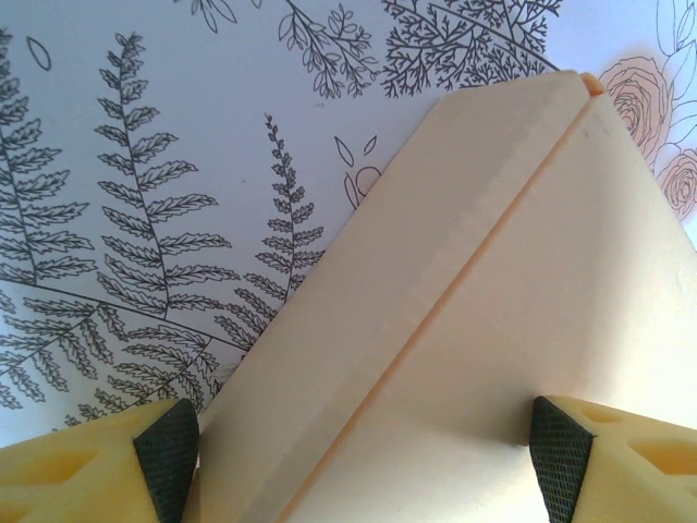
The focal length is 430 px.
**what's the real distance the flat tan paper box at pixel (490,327) to point (589,191)
(in cm)**
3.3 cm

**Estimate the real-world distance between point (83,432) and point (538,95). (in cm)**
10.2 cm

**Camera distance of the flat tan paper box at pixel (490,327), in cm?**
7.9 cm

**Camera-to-point (83,432) range, in cm?**
7.4 cm

**How far is point (143,85) from me, looking through this camera, in cm?**
8.0 cm

**How far into the scene is point (453,307), counting from the camera, in cm?**
7.5 cm

**Could you tell me how far apart point (453,307) and point (102,174) really are, in cm?**
7.1 cm

